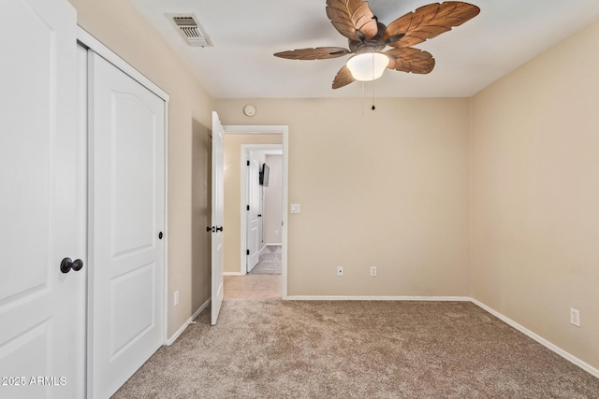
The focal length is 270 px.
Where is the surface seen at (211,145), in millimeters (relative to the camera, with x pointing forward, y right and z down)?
(3203, -1062, -652)

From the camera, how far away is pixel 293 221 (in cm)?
331

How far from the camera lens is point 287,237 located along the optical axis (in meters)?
3.29

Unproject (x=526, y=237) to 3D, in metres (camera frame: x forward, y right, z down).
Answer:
(2.46, 2.10, 0.35)

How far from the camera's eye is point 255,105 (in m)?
3.33

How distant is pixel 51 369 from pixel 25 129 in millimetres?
976

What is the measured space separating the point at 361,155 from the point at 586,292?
7.40 ft

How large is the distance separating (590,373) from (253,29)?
3.45m

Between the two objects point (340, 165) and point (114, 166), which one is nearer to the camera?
point (114, 166)

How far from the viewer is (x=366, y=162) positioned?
10.9 feet

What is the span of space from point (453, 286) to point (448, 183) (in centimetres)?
127

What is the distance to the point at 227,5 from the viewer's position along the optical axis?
1.71m

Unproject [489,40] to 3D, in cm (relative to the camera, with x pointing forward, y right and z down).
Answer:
(208, 149, -124)

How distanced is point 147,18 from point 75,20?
741 mm

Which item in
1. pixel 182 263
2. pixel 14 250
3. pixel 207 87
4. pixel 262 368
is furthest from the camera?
pixel 207 87

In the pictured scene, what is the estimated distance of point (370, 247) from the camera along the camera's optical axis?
130 inches

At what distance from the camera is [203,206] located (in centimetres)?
300

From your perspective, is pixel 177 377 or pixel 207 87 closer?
pixel 177 377

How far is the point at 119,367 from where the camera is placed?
66.2 inches

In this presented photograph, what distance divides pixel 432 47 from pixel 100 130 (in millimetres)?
2453

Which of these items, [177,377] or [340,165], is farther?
[340,165]

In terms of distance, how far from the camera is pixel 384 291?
330 cm

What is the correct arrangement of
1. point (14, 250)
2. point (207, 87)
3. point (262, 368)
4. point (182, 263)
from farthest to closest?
point (207, 87) → point (182, 263) → point (262, 368) → point (14, 250)
